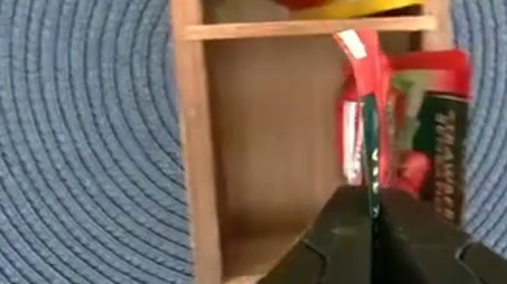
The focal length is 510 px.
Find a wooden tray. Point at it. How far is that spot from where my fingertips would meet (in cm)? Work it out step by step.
Where the fingertips would meet: at (369, 197), depth ~ 10.9 cm
Wooden tray: at (260, 61), depth ~ 18.1 cm
Forward = object depth - fingertip depth = 18.1 - 10.9 = 7.2 cm
Right of the fingertips ~ -3.2 cm
Down from the fingertips ~ -3.7 cm
Total distance = sqrt(forward**2 + right**2 + down**2) = sqrt(7.2**2 + (-3.2)**2 + (-3.7)**2) = 8.7 cm
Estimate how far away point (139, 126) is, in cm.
18.8
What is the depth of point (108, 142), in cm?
18.7
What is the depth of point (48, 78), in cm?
18.2
